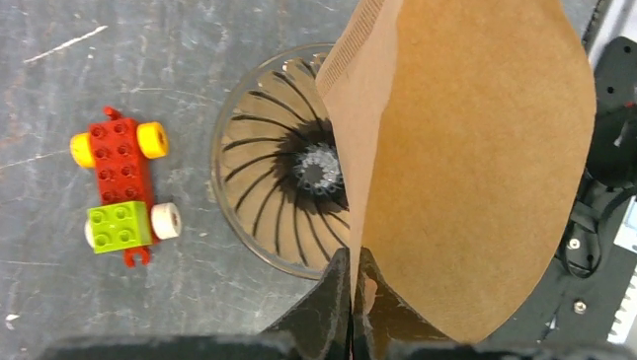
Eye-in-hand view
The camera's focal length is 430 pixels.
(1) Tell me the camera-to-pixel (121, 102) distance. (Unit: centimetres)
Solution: ~36.2 centimetres
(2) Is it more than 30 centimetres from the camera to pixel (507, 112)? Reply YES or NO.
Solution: NO
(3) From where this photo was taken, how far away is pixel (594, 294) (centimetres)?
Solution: ~33.5 centimetres
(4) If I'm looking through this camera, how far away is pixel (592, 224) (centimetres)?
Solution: ~33.7 centimetres
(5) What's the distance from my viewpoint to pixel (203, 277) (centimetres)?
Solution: ~34.8 centimetres
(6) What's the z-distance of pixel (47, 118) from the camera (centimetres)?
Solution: ~36.2 centimetres
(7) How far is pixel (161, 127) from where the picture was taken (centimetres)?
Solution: ~34.9 centimetres
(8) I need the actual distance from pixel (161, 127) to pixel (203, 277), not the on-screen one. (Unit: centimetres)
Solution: ~12.3 centimetres
